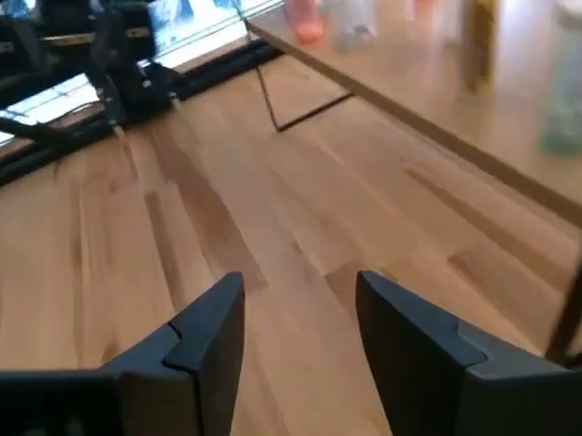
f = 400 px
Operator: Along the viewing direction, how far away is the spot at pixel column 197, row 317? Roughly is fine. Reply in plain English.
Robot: I'd say 75 mm.
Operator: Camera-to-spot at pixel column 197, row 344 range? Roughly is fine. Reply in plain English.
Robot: I'd say 64 mm.
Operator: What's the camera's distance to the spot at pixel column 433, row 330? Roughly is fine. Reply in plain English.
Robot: 72 mm.
